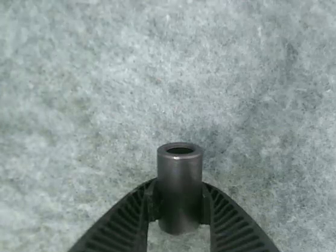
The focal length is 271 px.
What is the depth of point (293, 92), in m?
0.15
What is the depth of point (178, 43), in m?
0.14
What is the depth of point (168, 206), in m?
0.11
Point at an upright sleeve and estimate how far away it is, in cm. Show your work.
Pixel: (179, 172)
Edge pixels: (180, 142), (180, 234)
Size in pixels = 234 − 142 = 92 px
Real size ≈ 3.9 cm
Depth = focal length × real size / size in pixels = 271 × 3.9 / 92 = 11.5 cm
